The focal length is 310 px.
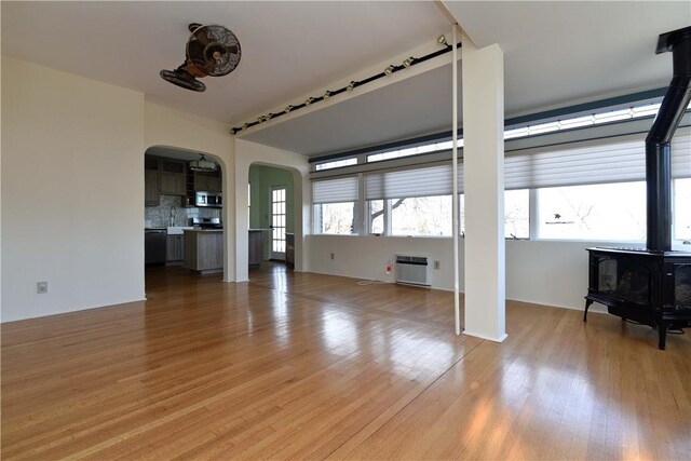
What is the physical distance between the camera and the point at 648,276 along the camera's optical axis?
268 cm

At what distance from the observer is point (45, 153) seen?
3.50 m

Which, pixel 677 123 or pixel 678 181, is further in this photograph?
pixel 678 181

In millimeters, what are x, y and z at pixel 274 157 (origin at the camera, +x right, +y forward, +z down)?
(-1430, 6219, -1485)

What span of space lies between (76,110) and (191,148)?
1501 millimetres

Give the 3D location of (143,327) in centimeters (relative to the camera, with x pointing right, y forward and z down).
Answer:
(-204, 309, 98)

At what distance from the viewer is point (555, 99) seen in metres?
3.78

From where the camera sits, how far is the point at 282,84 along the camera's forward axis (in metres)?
3.89

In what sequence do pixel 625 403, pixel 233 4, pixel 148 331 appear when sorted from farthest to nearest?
pixel 148 331 → pixel 233 4 → pixel 625 403

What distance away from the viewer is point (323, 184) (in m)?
6.71

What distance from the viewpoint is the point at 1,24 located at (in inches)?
107

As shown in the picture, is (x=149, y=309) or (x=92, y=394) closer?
(x=92, y=394)

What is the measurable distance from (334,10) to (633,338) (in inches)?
152

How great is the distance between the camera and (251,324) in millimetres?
3189

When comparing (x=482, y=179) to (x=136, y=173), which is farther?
(x=136, y=173)

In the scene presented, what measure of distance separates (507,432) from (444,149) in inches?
166

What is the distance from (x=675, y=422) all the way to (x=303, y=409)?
1.93m

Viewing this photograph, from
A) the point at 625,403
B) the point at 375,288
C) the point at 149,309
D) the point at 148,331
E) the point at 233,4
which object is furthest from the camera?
the point at 375,288

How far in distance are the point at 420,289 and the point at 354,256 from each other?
1.62 meters

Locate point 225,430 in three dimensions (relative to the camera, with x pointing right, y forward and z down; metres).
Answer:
(-0.60, 1.52, 0.99)

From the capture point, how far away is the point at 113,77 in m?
3.72

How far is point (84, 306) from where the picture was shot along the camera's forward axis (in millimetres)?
3770

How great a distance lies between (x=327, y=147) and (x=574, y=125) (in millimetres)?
3972
